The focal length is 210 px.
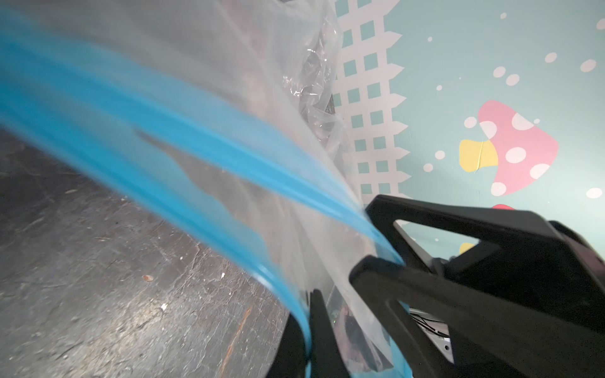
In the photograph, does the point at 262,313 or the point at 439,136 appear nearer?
the point at 262,313

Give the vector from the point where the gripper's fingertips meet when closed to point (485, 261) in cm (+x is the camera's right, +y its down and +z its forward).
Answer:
(8.8, -1.5, 0.9)

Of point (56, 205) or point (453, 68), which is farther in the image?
point (453, 68)

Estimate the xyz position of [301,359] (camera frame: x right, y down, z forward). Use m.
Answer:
(-0.002, 0.049, 0.062)

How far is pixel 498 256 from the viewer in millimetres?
99

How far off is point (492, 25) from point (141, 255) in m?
0.610

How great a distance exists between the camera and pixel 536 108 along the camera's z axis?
15.92 inches

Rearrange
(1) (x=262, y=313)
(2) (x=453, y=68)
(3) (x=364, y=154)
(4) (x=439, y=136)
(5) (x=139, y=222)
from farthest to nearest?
1. (3) (x=364, y=154)
2. (4) (x=439, y=136)
3. (2) (x=453, y=68)
4. (1) (x=262, y=313)
5. (5) (x=139, y=222)

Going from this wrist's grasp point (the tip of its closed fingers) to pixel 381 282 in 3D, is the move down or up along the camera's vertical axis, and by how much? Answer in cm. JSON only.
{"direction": "up", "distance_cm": 1.7}

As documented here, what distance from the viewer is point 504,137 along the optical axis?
43.9 centimetres

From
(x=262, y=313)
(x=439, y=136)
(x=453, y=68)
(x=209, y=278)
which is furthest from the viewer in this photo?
(x=439, y=136)

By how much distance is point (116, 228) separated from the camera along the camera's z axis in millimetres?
133

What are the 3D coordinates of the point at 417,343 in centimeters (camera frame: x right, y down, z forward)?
(4.3, 5.9, 8.2)

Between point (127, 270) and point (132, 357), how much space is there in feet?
0.173

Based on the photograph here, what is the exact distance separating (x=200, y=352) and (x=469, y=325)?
0.201m

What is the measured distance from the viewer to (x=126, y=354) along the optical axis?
0.441 ft

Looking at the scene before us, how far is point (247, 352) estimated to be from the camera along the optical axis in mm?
223

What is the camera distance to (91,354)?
0.394ft

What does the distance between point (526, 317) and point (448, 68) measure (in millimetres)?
511

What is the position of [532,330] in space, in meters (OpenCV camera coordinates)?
(0.066, 0.040, 0.061)

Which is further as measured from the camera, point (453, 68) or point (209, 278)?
point (453, 68)

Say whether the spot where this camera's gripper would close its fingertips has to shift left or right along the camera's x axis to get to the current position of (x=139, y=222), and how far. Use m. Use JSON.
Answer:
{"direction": "left", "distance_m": 0.113}

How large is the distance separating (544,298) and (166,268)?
21.5 cm

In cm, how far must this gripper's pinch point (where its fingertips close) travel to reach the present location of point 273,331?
21.3

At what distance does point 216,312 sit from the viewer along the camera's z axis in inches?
7.59

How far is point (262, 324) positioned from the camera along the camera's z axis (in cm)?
24.6

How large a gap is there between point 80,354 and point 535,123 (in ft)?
2.204
